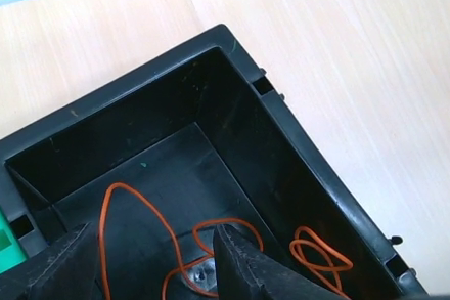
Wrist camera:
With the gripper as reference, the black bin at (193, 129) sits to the right.
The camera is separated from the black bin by 239 mm.
